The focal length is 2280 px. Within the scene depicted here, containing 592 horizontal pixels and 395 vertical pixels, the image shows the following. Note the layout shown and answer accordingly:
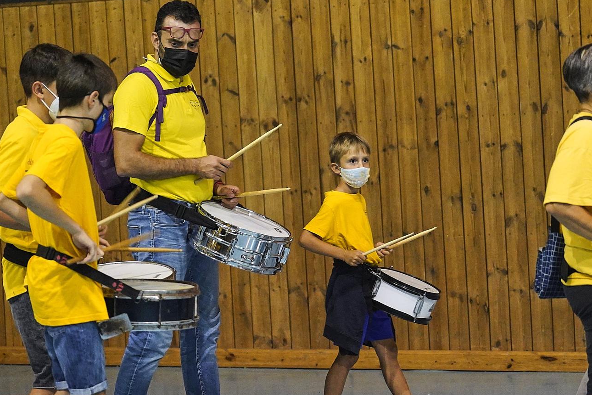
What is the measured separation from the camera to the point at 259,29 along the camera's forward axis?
1641cm

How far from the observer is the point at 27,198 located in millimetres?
7279

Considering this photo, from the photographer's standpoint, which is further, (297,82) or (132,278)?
(297,82)

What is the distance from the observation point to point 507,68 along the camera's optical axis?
15.2 metres

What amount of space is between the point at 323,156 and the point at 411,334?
1414 mm

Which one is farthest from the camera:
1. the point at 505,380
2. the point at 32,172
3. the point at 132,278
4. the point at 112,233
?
the point at 112,233

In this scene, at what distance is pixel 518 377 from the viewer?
48.3 feet

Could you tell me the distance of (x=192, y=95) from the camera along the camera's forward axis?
1020 centimetres

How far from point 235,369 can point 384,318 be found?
5451 mm

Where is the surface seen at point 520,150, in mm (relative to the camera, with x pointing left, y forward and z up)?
(-1500, 15212, 314)

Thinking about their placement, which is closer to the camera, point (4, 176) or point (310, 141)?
point (4, 176)

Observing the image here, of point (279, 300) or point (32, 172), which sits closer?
point (32, 172)

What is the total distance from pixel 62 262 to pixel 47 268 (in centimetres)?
8

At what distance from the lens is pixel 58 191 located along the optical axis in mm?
7411

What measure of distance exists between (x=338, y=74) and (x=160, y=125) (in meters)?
6.23

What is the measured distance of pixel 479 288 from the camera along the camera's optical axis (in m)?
15.5

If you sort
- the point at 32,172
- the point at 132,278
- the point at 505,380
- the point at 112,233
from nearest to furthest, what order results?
the point at 32,172, the point at 132,278, the point at 505,380, the point at 112,233

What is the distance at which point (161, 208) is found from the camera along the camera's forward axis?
9786 mm

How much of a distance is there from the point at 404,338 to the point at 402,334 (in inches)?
1.3

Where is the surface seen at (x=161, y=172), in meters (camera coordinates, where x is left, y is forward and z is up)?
(0.57, 9.69, 0.10)

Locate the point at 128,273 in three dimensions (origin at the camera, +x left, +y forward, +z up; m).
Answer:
(0.66, 8.94, -0.30)

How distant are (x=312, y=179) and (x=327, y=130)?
0.38 metres

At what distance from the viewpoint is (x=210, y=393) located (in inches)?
405
